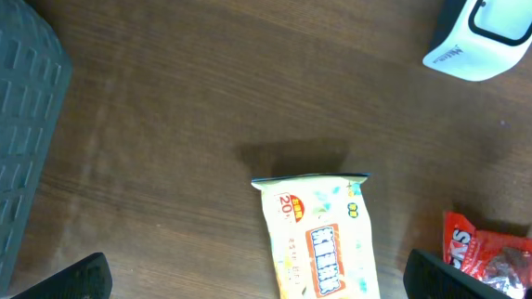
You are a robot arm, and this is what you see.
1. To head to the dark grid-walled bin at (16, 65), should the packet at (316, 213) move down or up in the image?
up
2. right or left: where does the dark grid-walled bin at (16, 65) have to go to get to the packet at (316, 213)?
right
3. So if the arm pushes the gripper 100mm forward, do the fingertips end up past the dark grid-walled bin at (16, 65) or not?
no
